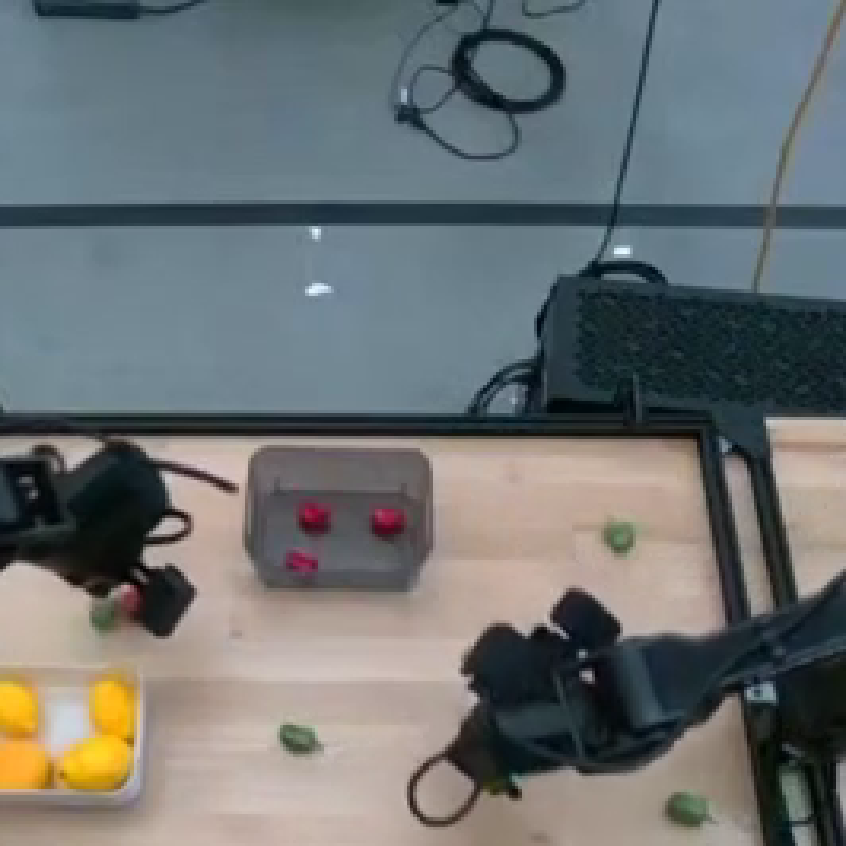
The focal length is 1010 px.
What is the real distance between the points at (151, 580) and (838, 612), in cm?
54.5
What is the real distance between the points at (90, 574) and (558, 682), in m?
0.409
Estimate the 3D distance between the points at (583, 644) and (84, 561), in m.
0.433
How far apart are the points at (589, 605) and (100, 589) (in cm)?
43.2
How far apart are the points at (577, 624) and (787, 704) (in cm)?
22.2
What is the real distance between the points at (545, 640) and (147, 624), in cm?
34.7
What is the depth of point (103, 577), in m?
0.903
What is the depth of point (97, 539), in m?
0.872
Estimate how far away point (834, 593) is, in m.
0.669
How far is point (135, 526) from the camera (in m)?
0.900
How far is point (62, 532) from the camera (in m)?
0.793
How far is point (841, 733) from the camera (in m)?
0.883
